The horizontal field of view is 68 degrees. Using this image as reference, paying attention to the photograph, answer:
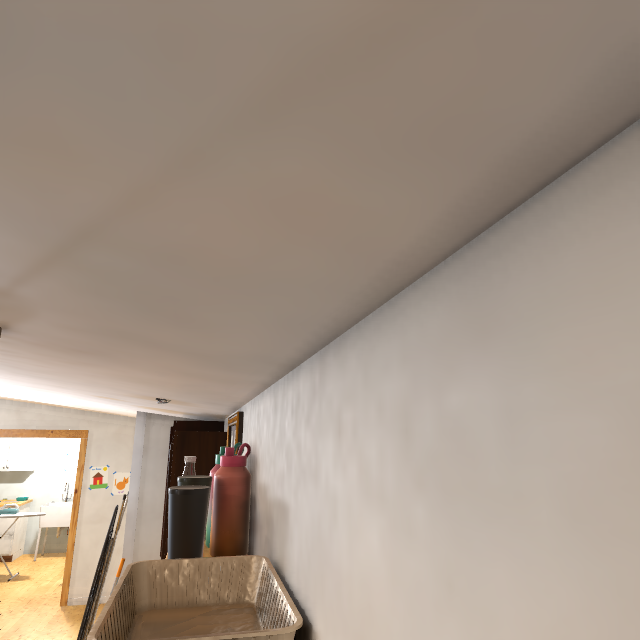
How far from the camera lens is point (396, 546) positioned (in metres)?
0.39

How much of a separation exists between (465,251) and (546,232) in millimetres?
77

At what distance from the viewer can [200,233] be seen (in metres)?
0.35

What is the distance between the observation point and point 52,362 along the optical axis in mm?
1305

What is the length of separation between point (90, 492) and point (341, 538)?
669.1cm

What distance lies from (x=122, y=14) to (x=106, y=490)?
276.89 inches

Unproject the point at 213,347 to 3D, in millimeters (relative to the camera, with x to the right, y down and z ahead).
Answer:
(-176, 46, 782)

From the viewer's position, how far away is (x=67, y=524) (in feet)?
26.50

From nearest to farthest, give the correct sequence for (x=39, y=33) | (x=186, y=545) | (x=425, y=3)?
(x=425, y=3), (x=39, y=33), (x=186, y=545)

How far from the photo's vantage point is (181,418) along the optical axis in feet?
13.46

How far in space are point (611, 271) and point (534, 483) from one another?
109 millimetres

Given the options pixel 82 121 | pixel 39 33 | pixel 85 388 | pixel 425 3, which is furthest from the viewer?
pixel 85 388

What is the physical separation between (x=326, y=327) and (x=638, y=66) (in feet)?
1.39

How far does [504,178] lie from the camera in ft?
0.78

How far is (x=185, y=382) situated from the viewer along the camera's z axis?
1357mm

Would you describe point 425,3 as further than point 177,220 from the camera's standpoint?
No

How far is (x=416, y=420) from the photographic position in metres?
0.37

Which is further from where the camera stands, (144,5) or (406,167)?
(406,167)

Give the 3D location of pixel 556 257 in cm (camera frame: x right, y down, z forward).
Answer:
(11.5, -3.0, 23.0)

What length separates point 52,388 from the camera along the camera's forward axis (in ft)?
8.14

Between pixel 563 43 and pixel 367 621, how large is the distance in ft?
1.54

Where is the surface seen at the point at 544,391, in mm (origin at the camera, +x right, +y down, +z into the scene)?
(110, 35, 232)

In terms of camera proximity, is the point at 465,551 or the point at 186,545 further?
the point at 186,545
